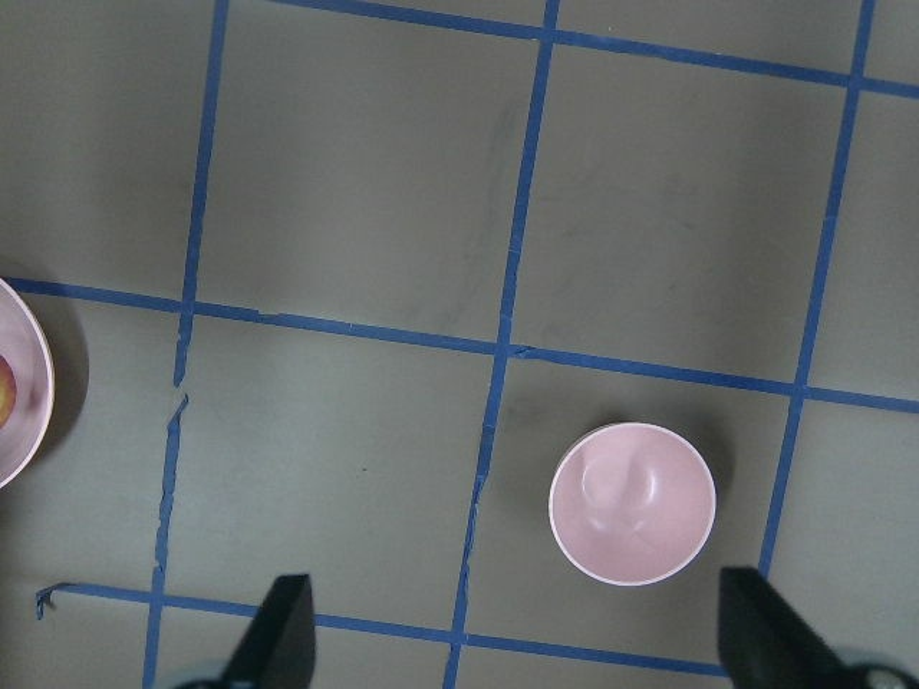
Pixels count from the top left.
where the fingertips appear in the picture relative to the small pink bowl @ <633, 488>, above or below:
below
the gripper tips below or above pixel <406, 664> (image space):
above
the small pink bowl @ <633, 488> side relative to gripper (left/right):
right
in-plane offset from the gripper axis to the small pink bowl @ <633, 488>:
right 4.7 inches and down 3.6 inches
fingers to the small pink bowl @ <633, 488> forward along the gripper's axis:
14.2 inches
